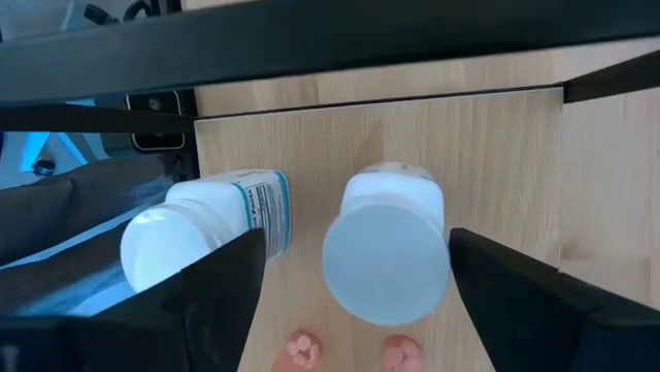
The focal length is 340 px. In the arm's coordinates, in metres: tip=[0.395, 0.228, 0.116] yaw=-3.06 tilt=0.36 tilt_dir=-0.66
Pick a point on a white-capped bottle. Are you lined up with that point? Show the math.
White-capped bottle: pixel (387, 257)
Where the gripper would land: (360, 241)
Offset right in the image ≈ 0.010 m
Offset up in the image ≈ -0.002 m
Image right, in the arm's axes = (cos(yaw), sin(yaw)) = (cos(-3.06), sin(-3.06)) = (-0.997, -0.082)
Image up, in the arm's axes = (-sin(yaw), cos(yaw)) = (0.082, -0.997)
Move = offset right * image right + offset up * image up = 0.010 * (-0.997, -0.082) + (-0.002) * (0.082, -0.997) = (-0.010, 0.001) m
Goal = tip + move = (0.395, 0.228) + (-0.010, 0.001) = (0.385, 0.229) m
Distance to move = sqrt((-0.010)^2 + 0.001^2) = 0.010 m
Lined up (within 0.02 m)? 0.010 < 0.02, so yes
